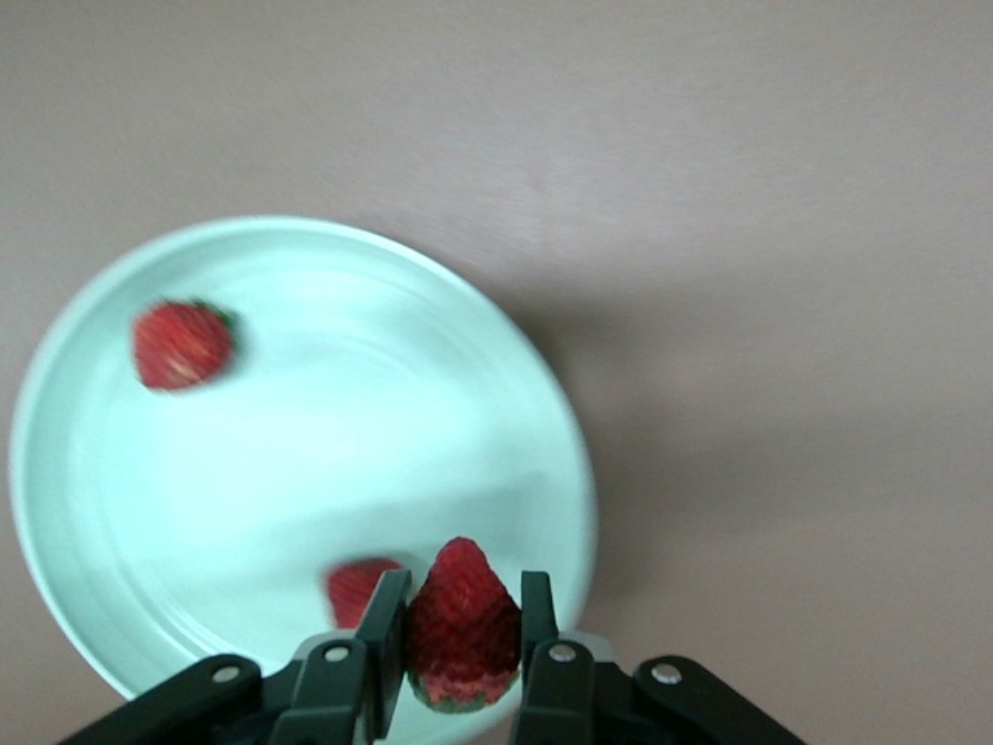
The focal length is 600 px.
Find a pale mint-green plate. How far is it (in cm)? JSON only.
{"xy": [388, 418], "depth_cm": 21.1}
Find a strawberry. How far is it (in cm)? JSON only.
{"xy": [463, 616], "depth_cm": 13.6}
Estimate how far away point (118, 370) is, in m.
0.21
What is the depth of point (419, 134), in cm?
20.2
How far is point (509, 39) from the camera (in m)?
0.20
